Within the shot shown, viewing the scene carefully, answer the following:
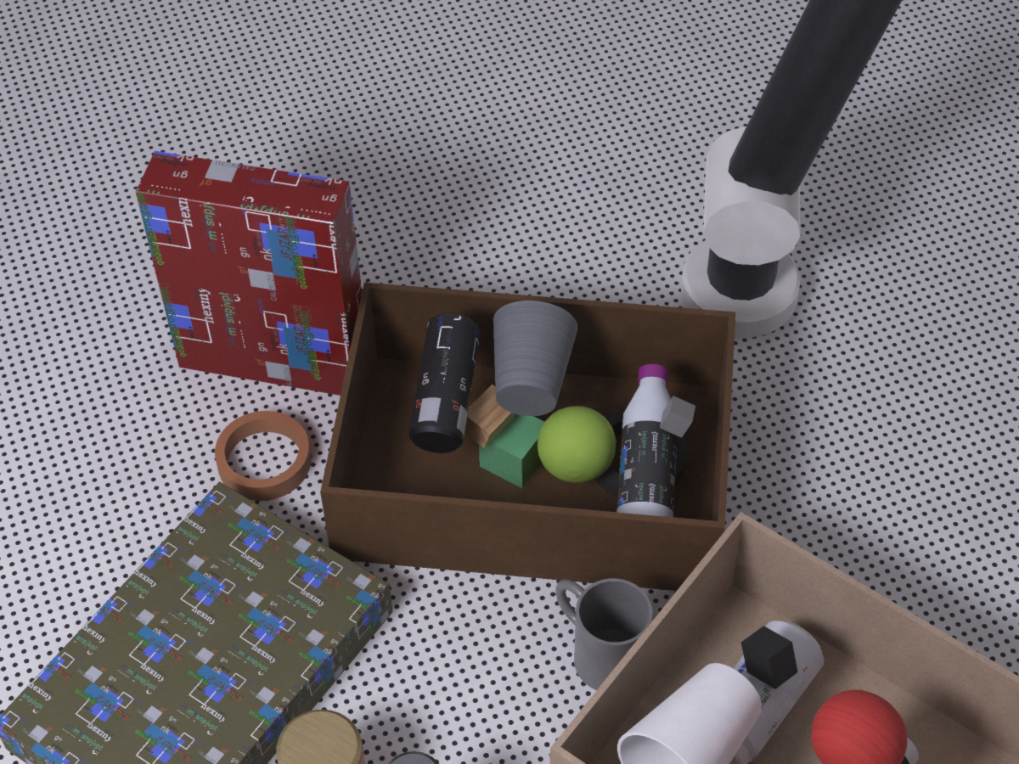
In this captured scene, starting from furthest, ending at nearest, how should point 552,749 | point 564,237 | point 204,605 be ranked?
point 564,237 > point 204,605 > point 552,749

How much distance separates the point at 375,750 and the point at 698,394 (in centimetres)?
52.0

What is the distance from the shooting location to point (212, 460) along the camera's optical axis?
1.909 meters

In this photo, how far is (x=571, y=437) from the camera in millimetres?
1803

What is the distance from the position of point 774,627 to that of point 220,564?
1.731 ft

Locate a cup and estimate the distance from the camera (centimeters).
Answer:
(695, 721), 156.2 centimeters

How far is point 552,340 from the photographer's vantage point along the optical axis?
1.814m

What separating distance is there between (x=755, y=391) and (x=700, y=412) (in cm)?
6.7

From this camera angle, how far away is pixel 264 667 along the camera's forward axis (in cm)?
170.1

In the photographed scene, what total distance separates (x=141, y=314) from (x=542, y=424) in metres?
0.481

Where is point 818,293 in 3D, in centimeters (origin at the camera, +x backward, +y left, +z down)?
(-203.6, -34.0, -9.8)

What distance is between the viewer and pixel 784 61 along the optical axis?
175.0 centimetres

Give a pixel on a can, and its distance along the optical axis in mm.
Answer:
[444,383], 1794 mm

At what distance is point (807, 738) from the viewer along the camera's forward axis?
170.8 cm

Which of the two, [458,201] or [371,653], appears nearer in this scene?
[371,653]

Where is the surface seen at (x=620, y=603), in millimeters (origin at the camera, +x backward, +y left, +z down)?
(-1740, -104, 209)

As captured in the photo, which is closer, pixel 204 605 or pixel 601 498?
pixel 204 605

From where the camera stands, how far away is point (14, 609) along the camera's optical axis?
1.804m

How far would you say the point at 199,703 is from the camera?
168.0cm
